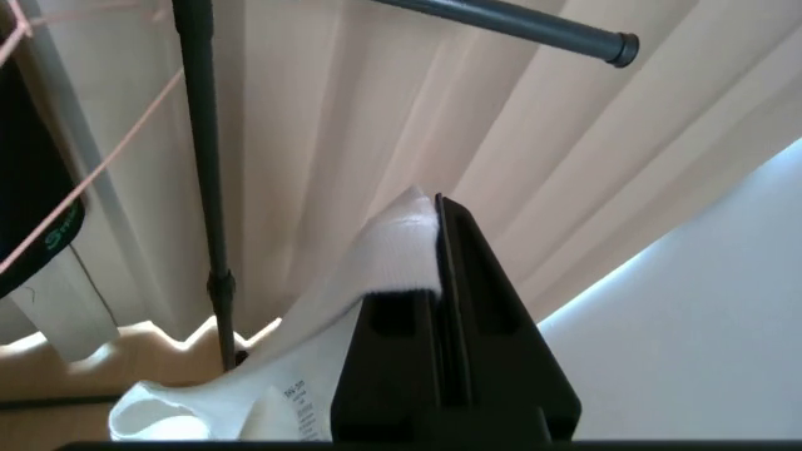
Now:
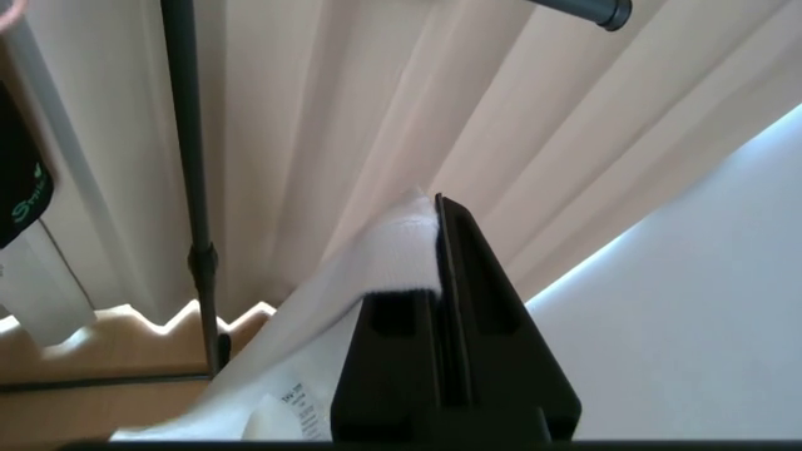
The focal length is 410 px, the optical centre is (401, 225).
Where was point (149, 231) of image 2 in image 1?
[170, 250]
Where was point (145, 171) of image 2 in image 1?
[167, 193]
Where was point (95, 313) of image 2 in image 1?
[118, 330]
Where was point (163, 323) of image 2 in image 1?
[183, 339]
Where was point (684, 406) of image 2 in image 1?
[713, 428]
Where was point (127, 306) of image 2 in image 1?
[148, 322]
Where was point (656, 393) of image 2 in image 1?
[681, 414]
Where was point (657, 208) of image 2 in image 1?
[678, 222]
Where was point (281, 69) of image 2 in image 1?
[297, 93]
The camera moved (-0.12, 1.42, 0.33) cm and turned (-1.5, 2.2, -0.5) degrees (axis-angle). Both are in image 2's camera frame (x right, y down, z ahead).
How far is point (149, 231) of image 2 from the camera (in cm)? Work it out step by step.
In image 1: (170, 250)
Lens distortion: small
Without the rotation = (170, 250) rotated by (1.5, -2.2, 0.5) degrees = (149, 238)
Parallax in y = 238 - 231 = 7 px, too small to triangulate
Depth by eye: about 82.6 cm
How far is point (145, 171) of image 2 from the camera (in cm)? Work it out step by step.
In image 1: (167, 193)
Lens distortion: small
Without the rotation = (167, 193) rotated by (1.5, -2.2, 0.5) degrees = (145, 179)
Parallax in y = 179 - 171 = 8 px, too small to triangulate
Depth by eye: about 70.4 cm
